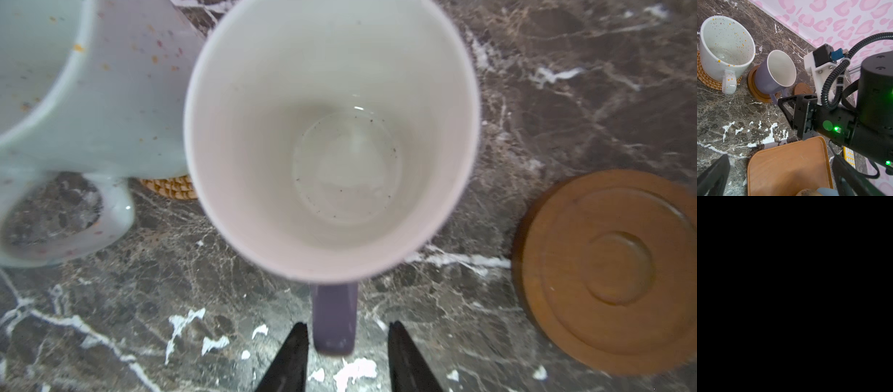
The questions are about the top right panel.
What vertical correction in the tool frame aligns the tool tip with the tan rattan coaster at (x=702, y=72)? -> Approximately 26 mm up.
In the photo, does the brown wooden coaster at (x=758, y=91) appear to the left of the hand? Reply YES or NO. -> YES.
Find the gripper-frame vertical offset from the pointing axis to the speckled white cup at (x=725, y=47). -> 70 mm up in the wrist view.
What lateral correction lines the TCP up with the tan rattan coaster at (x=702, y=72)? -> Approximately 166 mm left.
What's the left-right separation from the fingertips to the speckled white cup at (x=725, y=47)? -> From here, 124 mm left.
